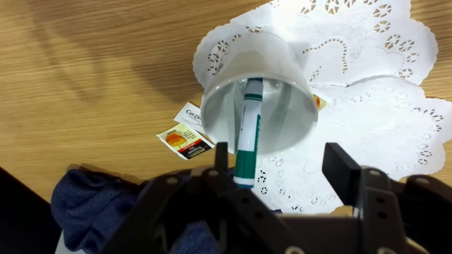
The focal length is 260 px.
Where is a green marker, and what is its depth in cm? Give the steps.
Pixel: (248, 135)
Endpoints: (240, 131), (258, 133)
Apparent size = sqrt((258 - 240)**2 + (133 - 131)**2) = 18 px
Physical size ~ 1.7 cm
Distance from the camera = focal length * physical size / apparent size = 260 * 1.7 / 18 = 24.6 cm
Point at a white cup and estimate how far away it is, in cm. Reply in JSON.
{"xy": [259, 57], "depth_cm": 20.6}
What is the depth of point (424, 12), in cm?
22.9
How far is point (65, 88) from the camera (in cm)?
32.1
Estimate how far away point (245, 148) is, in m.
0.23
